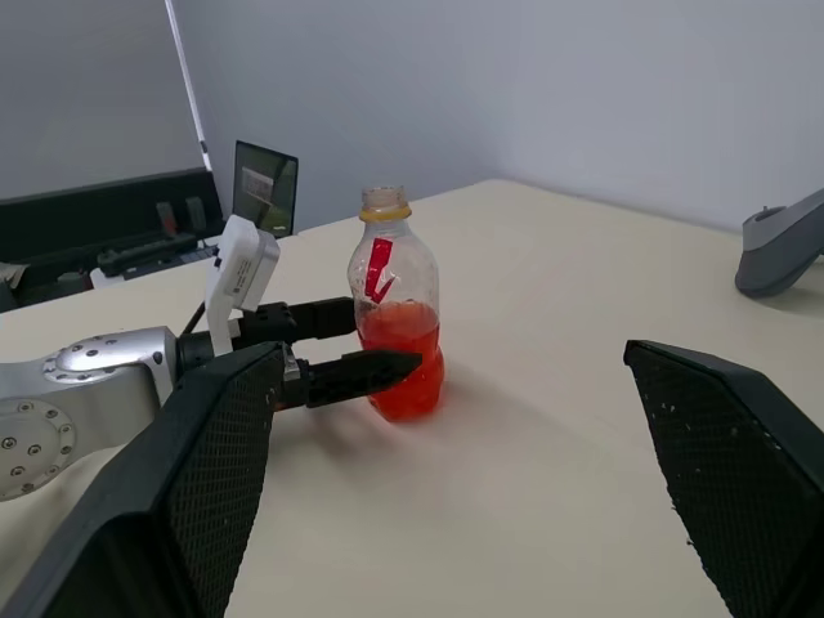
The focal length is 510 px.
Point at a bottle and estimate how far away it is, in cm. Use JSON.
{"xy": [393, 309], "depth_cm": 30.6}
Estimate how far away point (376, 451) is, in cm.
32.1
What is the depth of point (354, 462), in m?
0.313
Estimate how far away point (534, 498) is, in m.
0.283
